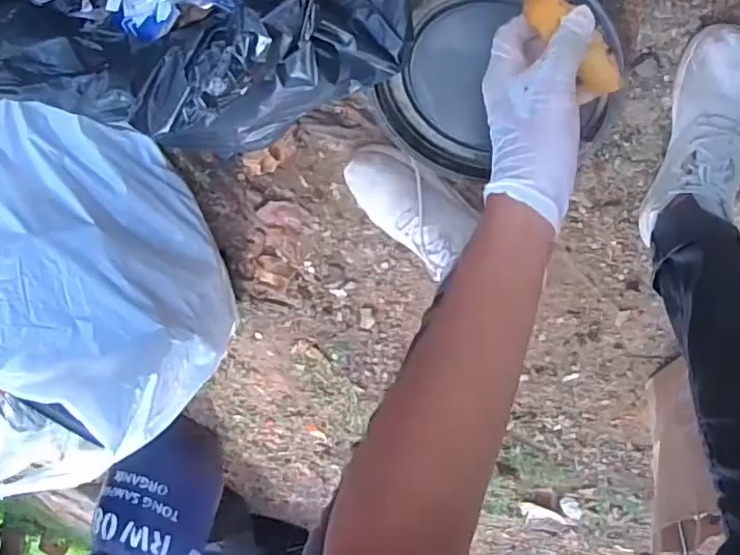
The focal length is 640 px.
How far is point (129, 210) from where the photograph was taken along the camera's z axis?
0.790 meters

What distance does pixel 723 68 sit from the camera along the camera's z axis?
1.760 ft

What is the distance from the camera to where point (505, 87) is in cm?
39.4

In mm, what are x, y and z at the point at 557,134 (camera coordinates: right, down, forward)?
(115, -89, 376)

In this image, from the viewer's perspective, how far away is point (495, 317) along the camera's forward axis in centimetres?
37.1

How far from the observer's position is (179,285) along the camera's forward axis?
83.5cm

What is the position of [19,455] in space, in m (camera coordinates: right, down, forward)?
(-0.545, 0.272, 0.840)

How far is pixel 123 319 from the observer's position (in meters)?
0.758

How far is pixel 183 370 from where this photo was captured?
86.7 centimetres

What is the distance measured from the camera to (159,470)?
1.607m

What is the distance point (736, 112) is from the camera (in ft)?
1.802
